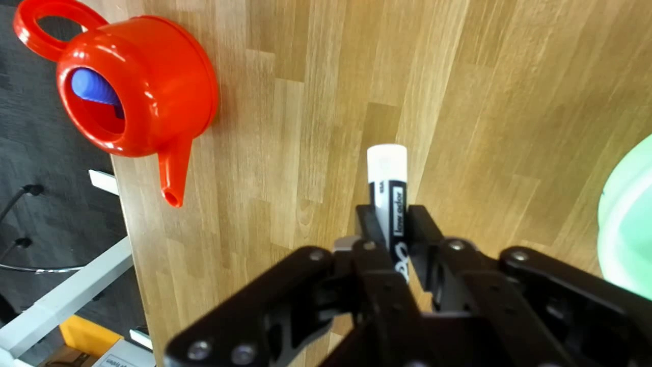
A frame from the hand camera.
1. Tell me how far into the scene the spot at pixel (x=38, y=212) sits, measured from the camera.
207.7 centimetres
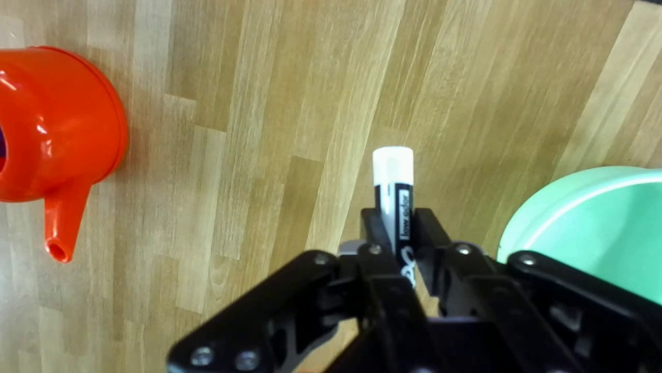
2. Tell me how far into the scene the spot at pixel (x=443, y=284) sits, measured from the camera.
12.7 centimetres
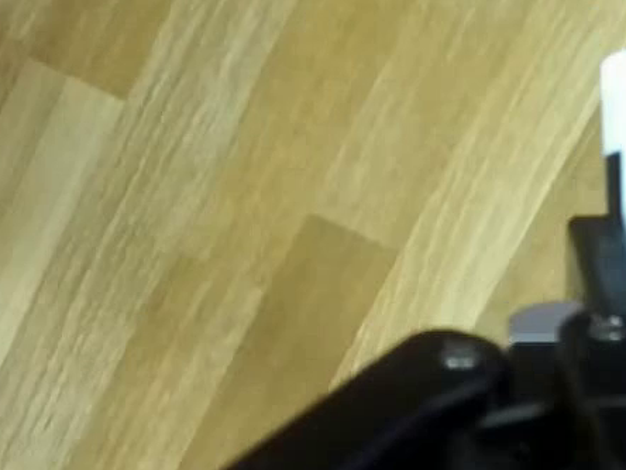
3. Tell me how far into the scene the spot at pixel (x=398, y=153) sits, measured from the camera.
27.1 centimetres
